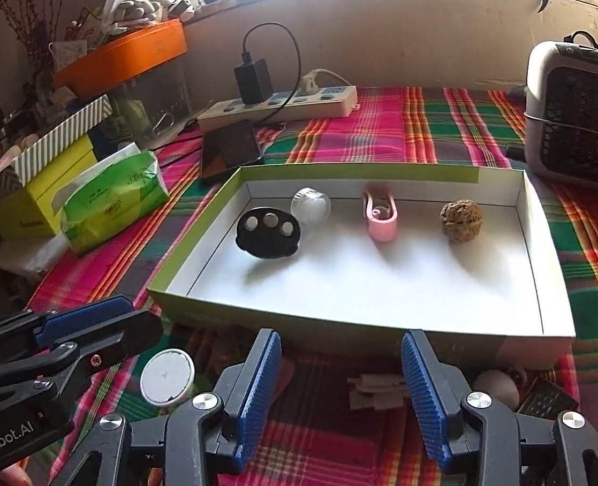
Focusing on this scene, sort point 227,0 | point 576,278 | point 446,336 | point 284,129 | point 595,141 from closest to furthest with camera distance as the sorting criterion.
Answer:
point 446,336 → point 576,278 → point 595,141 → point 284,129 → point 227,0

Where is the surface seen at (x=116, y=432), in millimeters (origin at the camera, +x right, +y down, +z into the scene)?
(-47, 46, 63)

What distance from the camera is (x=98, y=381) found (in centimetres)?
19.2

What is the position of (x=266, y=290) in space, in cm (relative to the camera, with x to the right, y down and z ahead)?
(-2.2, 3.2, 21.9)

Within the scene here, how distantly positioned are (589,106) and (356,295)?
0.247 meters

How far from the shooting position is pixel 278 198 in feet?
0.973

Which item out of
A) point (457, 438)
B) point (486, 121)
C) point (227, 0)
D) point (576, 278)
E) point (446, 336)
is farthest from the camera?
point (227, 0)

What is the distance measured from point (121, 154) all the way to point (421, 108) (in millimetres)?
387

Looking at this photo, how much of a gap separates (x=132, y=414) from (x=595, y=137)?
40.4cm

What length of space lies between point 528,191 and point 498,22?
16.35 inches

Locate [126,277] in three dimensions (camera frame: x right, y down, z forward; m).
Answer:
(-0.159, 0.030, 0.270)

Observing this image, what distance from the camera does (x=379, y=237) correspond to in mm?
226

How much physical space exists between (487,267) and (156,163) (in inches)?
13.22

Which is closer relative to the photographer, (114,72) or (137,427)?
(137,427)

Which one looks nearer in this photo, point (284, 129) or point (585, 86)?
point (585, 86)

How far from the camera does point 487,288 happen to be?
0.578 feet

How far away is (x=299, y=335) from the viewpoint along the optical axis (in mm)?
165

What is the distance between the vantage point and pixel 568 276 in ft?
0.538

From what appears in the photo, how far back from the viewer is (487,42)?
0.409 m

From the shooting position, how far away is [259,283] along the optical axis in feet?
0.739

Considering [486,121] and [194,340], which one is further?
[486,121]

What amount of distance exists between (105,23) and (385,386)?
2.065ft

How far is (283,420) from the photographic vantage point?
15.1 centimetres
